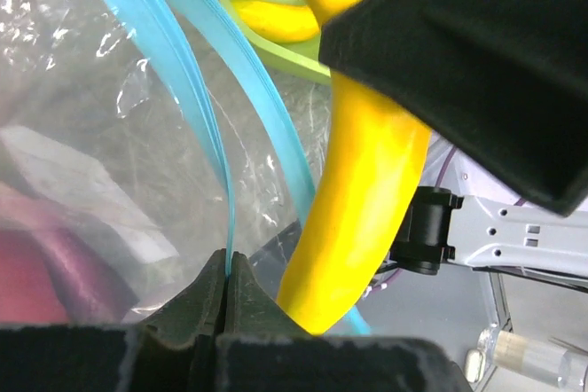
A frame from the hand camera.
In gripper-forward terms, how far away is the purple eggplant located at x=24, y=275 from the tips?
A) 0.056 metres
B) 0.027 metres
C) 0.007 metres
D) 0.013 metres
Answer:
A) 0.056 metres
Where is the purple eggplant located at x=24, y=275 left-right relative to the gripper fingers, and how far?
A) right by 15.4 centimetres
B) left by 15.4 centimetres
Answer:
B) left by 15.4 centimetres
